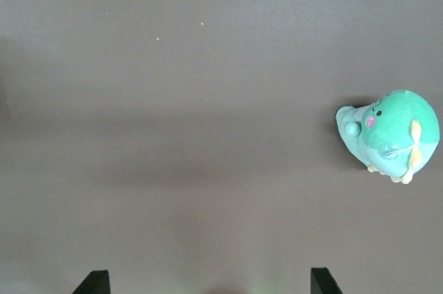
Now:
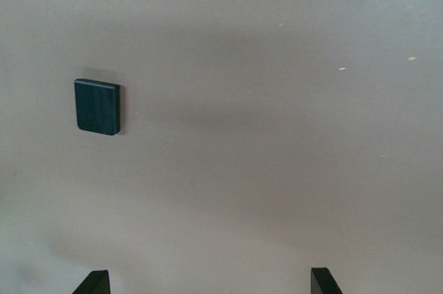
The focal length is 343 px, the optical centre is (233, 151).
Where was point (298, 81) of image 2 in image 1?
[128, 54]
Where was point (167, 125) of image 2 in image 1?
[34, 108]
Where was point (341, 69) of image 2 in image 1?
[156, 40]
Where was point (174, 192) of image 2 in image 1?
[51, 167]
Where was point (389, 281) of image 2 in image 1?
[239, 206]
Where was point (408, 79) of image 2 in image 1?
[203, 40]
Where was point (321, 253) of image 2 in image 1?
[182, 195]
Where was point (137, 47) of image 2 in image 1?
out of view
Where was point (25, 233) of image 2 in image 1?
out of view
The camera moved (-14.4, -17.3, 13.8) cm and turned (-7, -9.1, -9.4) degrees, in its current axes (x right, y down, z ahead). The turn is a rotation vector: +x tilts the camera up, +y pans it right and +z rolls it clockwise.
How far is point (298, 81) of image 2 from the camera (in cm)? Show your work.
In image 1: (128, 54)
Lens distortion: small
Without the rotation = (128, 54) rotated by (7, 9.1, 9.4) degrees = (202, -1)
Disparity in x = 202 - 298 = -96 px
Pixels from centre = 202 - 233 = -31 px
Depth = (focal length * move right - pixels from centre * move ahead) / disparity = (343 * (-14.4) - (-31) * 13.8) / (-96) = (-4939.2 - (-427.8)) / (-96) = -4511.4 / (-96) = 47.0 cm
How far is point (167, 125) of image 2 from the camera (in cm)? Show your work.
In image 1: (34, 108)
Lens distortion: small
Without the rotation = (34, 108) rotated by (7, 9.1, 9.4) degrees = (109, 43)
Disparity in y = 43 - 125 = -82 px
Pixels from centre = 43 - 151 = -108 px
Depth = (focal length * move down - pixels from centre * move ahead) / disparity = (343 * (-17.3) - (-108) * 13.8) / (-82) = (-5933.9 - (-1490.4)) / (-82) = -4443.5 / (-82) = 54.2 cm
